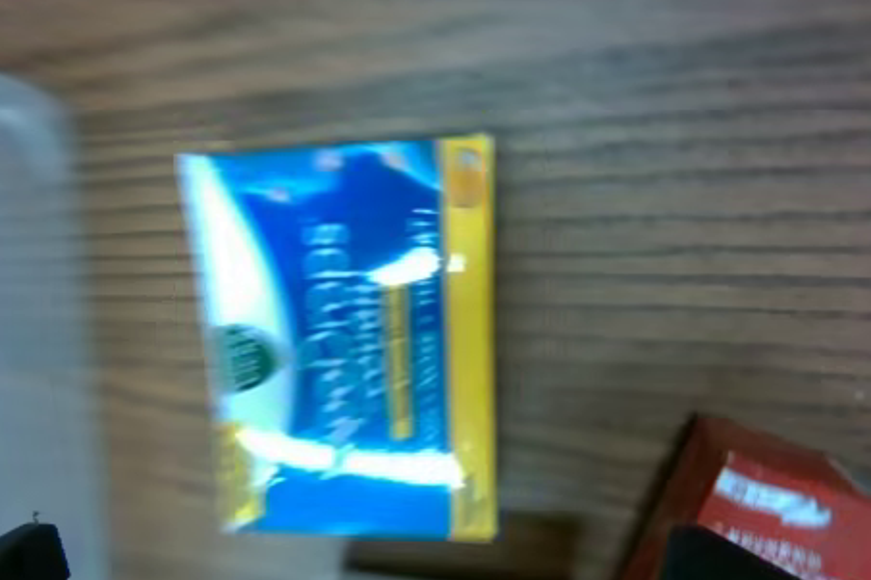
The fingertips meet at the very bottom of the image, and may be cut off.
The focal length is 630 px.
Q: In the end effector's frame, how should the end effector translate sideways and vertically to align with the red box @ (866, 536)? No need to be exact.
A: 13 cm to the right, 4 cm down
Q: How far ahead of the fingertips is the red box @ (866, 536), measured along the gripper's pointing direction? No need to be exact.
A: 5 cm
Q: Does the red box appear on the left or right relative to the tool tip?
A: right
